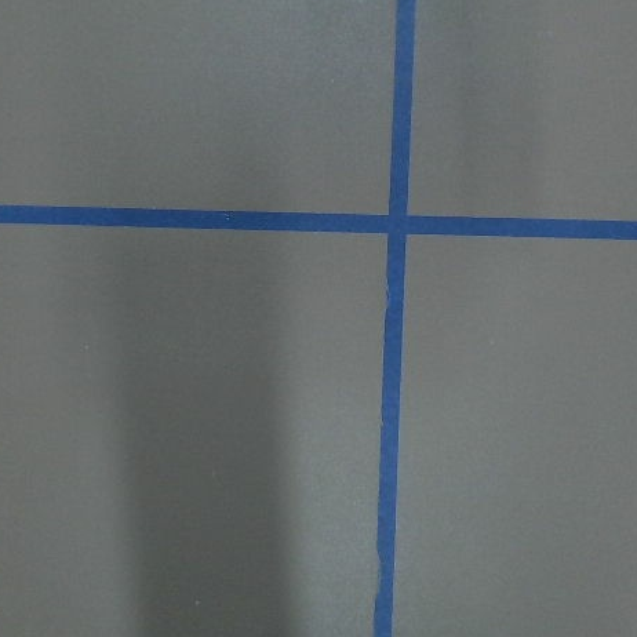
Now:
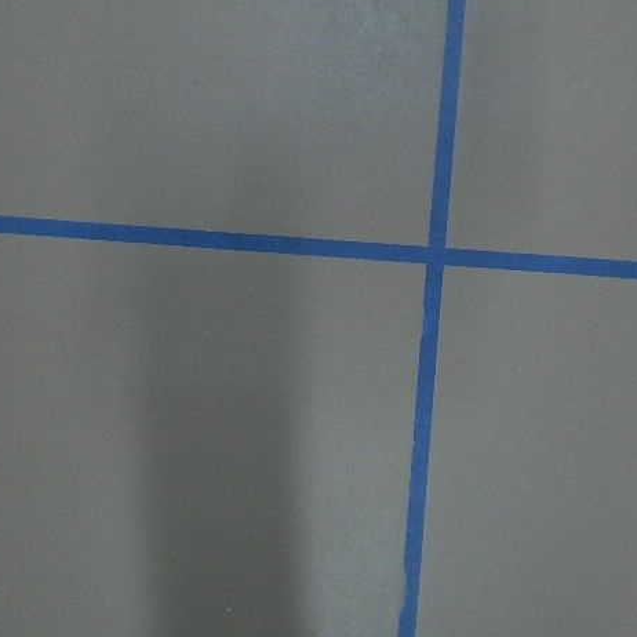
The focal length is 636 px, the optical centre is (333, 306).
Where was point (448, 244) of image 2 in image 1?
[410, 212]
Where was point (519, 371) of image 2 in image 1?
[490, 343]
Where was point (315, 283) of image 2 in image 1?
[270, 259]
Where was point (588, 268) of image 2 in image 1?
[559, 230]
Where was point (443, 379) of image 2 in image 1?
[410, 355]
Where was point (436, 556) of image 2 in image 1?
[411, 538]
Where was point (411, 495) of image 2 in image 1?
[382, 477]
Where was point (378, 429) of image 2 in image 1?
[344, 410]
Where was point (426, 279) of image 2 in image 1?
[388, 249]
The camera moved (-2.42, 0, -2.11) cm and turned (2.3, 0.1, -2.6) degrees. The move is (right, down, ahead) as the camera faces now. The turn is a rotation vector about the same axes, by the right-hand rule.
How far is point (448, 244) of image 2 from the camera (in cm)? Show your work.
Same point in image 1: (410, 212)
Lens distortion: small
Corrected for the turn = (410, 212) rotated by (-2.3, -0.1, 2.6) degrees = (412, 241)
Shift in x = 412 − 448 = -36 px
Pixels from centre = 412 − 333 = 79 px
Depth = (focal length × move right − pixels from centre × move ahead) ÷ shift = (636 × (-2.42) − 79 × (-2.11)) ÷ (-36) = (-1539.12 − (-166.69)) ÷ (-36) = -1372.43 ÷ (-36) = 38.1 cm
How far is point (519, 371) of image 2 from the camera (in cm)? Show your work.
Same point in image 1: (490, 343)
Lens distortion: small
Corrected for the turn = (490, 343) rotated by (-2.3, -0.1, 2.6) degrees = (487, 376)
Shift in x = 487 − 519 = -32 px
Pixels from centre = 487 − 333 = 154 px
Depth = (focal length × move right − pixels from centre × move ahead) ÷ shift = (636 × (-2.42) − 154 × (-2.11)) ÷ (-32) = (-1539.12 − (-324.94)) ÷ (-32) = -1214.18 ÷ (-32) = 37.9 cm
